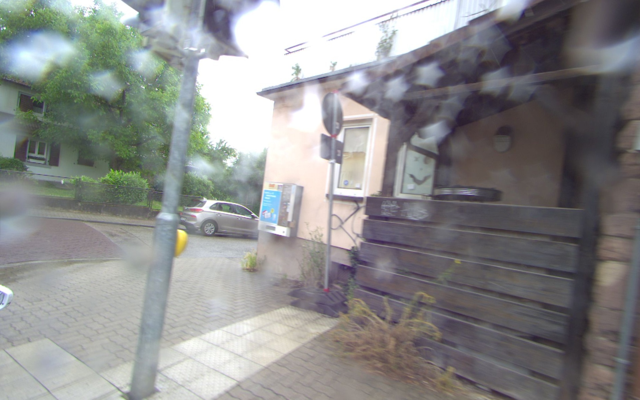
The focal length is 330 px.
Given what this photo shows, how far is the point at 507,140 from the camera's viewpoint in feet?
13.8

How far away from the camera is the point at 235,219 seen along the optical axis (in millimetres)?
13810

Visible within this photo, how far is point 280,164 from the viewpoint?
286 inches

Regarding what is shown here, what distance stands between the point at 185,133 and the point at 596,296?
2222 centimetres

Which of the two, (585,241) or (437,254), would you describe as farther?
(437,254)

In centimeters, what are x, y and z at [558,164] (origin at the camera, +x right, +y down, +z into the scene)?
(281, -51, 389)

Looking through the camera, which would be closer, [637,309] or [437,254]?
[637,309]

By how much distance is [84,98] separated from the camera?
15.6m

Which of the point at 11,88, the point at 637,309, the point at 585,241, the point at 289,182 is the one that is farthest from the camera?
the point at 11,88

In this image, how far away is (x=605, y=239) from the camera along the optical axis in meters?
2.23

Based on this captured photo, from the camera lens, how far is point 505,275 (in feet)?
8.75

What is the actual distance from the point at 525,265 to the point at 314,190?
4.45 meters

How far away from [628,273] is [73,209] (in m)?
16.2

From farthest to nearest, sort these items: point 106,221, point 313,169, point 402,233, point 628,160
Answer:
point 106,221
point 313,169
point 402,233
point 628,160

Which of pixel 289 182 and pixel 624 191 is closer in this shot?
pixel 624 191

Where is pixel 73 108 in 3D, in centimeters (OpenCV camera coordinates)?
(-1315, -514, 1746)

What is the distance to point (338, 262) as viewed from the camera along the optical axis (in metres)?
6.01

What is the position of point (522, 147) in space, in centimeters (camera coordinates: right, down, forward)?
(255, -75, 417)

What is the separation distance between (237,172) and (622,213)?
22.4m

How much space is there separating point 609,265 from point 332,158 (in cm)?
318

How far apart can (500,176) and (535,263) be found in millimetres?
2112

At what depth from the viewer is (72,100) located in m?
19.0

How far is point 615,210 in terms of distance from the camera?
91.7 inches
